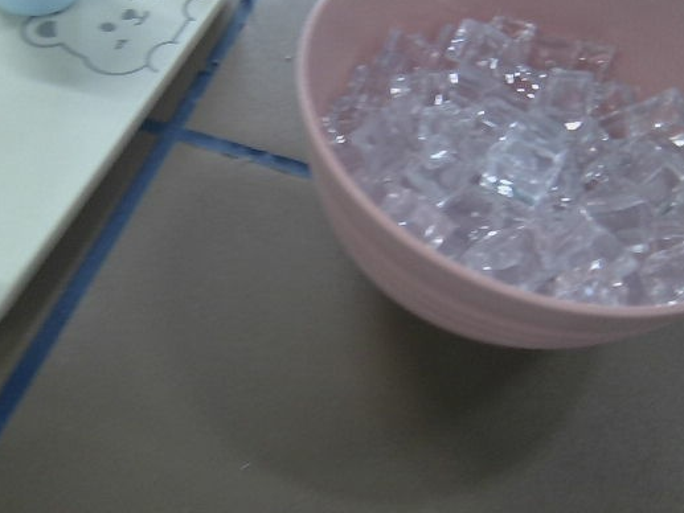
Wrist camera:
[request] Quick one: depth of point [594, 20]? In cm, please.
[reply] 31.2 centimetres
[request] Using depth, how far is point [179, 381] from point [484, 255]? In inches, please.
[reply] 5.4 inches
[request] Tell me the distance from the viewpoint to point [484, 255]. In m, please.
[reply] 0.236 metres
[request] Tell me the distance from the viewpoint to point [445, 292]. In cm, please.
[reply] 20.6 centimetres
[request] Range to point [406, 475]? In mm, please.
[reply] 251 millimetres
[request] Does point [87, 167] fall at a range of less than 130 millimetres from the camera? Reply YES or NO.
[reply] NO
